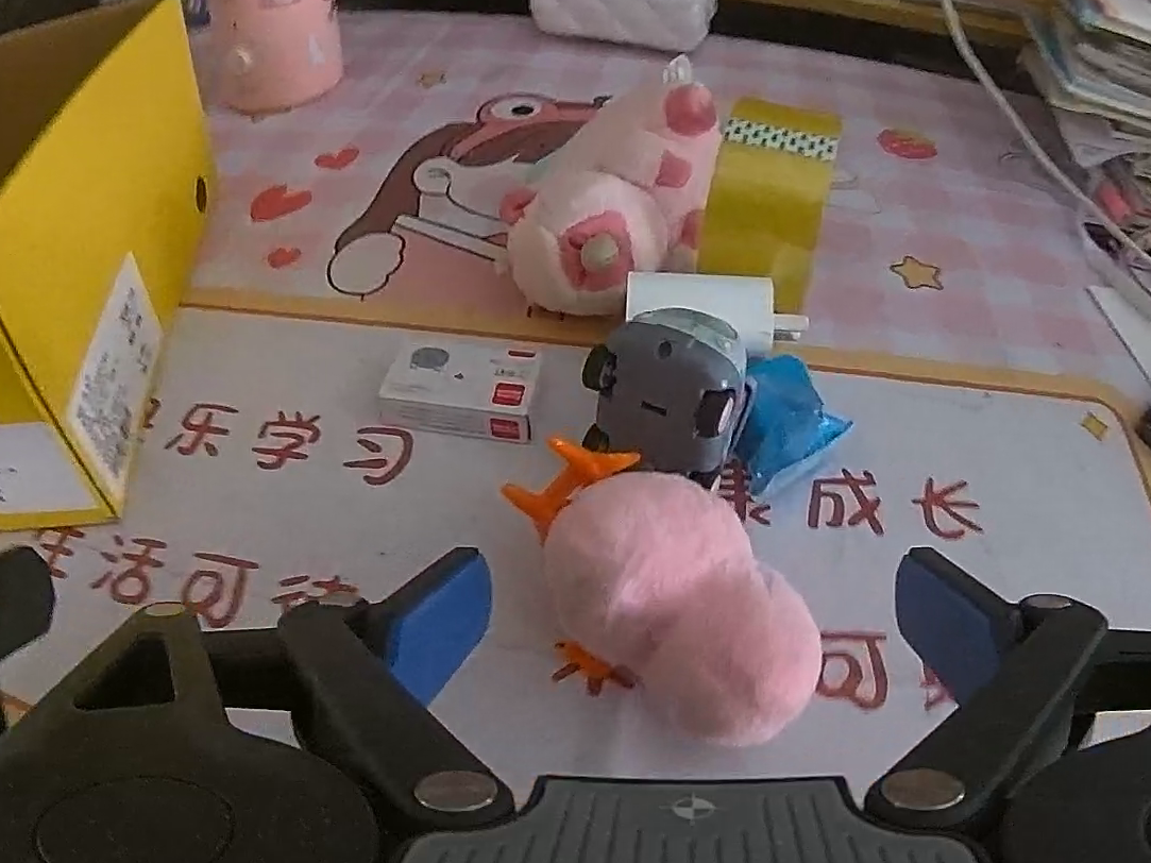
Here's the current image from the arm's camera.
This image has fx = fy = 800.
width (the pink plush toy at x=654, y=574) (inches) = 1.7
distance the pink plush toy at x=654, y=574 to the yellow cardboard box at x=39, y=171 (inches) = 8.5
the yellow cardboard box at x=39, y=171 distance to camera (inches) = 6.9
